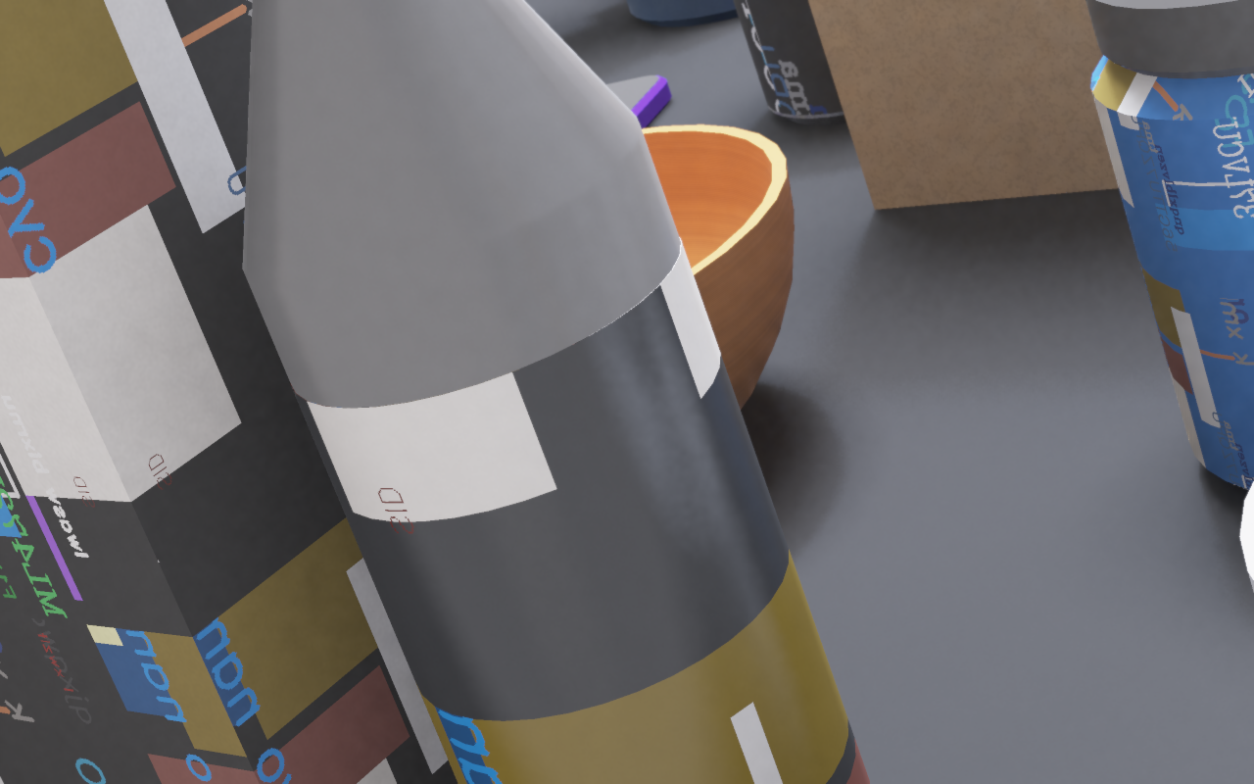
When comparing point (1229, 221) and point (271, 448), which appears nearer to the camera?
point (271, 448)

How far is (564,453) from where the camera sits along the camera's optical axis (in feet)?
1.082

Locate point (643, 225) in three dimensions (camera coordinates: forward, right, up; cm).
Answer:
(33.4, 0.2, 2.2)

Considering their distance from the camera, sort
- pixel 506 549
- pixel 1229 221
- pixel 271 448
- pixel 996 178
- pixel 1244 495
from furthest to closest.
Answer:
pixel 996 178 → pixel 1244 495 → pixel 1229 221 → pixel 271 448 → pixel 506 549

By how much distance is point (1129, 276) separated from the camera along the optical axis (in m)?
0.557

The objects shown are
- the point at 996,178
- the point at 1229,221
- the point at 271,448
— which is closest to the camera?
the point at 271,448

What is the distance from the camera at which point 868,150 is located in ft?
2.100

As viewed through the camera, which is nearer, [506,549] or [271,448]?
[506,549]

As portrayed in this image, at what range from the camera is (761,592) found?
35.2cm

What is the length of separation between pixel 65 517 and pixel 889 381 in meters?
0.230

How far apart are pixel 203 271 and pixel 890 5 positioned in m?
0.293

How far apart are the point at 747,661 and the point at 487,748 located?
38 mm

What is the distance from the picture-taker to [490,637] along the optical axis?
1.119 feet

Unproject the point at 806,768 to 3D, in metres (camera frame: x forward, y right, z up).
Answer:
(0.359, 0.025, -0.053)

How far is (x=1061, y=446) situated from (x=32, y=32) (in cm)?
23.2

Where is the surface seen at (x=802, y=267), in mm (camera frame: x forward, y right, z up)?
(629, 43, 31)

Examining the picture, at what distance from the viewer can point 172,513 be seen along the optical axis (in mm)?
357

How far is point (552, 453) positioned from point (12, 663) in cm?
11.5

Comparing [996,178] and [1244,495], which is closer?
[1244,495]

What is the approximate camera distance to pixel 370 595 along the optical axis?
385 mm

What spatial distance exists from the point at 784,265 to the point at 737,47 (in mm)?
325

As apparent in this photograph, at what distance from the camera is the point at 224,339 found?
0.364 metres

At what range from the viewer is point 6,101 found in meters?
0.337
